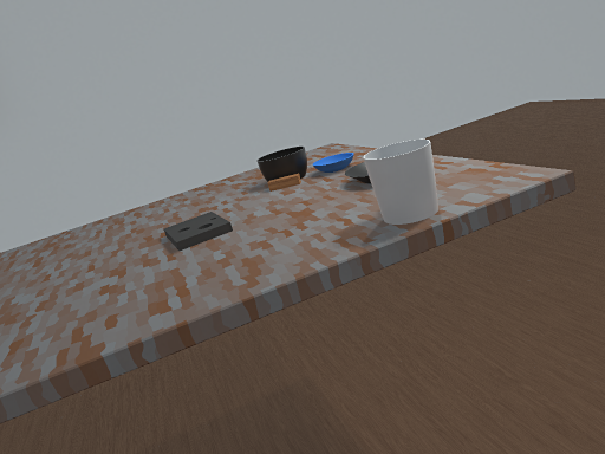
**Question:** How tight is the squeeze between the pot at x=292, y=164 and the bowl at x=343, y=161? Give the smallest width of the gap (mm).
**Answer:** 16

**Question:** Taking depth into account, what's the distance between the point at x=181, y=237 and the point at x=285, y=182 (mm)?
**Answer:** 304

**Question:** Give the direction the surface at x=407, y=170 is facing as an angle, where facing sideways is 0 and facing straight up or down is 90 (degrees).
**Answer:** 4

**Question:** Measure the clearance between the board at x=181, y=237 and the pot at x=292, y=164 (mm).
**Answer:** 187

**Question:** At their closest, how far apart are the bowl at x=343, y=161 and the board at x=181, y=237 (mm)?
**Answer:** 254

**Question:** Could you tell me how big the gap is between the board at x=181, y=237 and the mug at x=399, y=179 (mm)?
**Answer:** 283

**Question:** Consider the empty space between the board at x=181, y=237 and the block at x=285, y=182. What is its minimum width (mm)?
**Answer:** 157

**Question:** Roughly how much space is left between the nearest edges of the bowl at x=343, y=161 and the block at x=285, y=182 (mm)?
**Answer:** 38

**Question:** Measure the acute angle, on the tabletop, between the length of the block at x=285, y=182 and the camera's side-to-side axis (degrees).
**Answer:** 7

